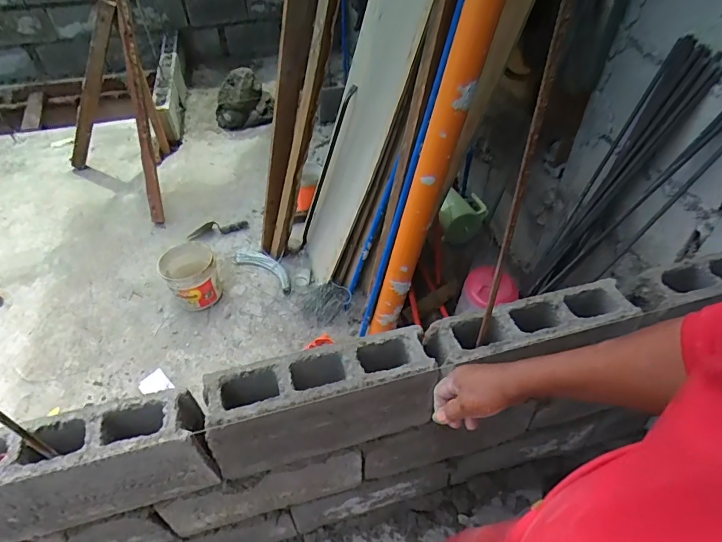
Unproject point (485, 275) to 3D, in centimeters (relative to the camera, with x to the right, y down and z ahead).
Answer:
(38.6, 1.4, 141.5)

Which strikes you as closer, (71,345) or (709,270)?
(709,270)

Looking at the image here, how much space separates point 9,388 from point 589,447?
1.85 meters

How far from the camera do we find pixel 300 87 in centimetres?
151.6

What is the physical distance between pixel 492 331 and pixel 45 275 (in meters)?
1.95

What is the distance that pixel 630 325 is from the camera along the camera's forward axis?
2.668 ft

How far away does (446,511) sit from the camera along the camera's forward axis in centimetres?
124.4

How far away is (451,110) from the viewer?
1.03m

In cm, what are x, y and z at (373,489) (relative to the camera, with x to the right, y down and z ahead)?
(2.9, 52.2, 109.1)

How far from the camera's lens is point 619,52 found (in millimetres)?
1069

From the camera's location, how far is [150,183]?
2.16m

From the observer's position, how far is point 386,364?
2.560 ft

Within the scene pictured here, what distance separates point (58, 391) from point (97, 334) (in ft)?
0.79

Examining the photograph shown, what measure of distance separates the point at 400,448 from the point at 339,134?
4.112ft

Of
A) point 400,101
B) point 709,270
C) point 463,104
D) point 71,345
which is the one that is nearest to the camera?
point 709,270

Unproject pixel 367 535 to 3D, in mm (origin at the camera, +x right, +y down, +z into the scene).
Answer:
(18, 709, 1224)

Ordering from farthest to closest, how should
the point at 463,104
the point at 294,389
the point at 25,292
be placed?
the point at 25,292 > the point at 463,104 > the point at 294,389

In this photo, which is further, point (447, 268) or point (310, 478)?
point (447, 268)

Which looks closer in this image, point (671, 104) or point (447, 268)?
point (671, 104)

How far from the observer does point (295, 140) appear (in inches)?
64.94

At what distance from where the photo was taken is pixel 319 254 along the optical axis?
191.5cm

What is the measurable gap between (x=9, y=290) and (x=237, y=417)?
174.0cm

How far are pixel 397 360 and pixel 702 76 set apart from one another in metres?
0.81
